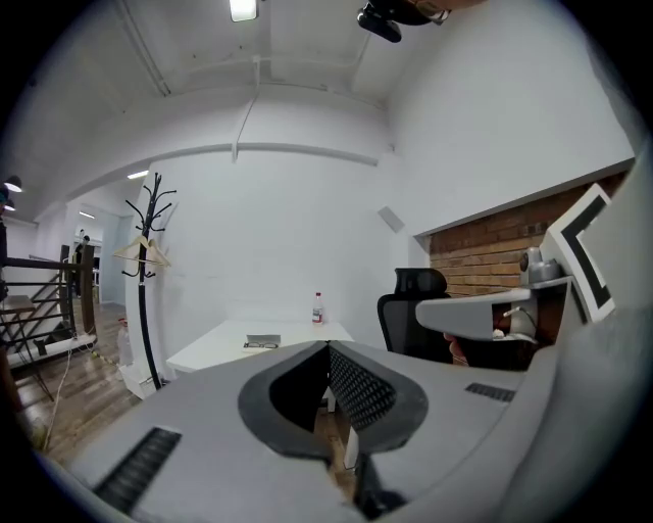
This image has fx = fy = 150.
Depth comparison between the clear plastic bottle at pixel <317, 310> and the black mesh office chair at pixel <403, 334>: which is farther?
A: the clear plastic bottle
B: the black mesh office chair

A

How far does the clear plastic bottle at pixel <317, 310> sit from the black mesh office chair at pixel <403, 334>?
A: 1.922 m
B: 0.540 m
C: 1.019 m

B

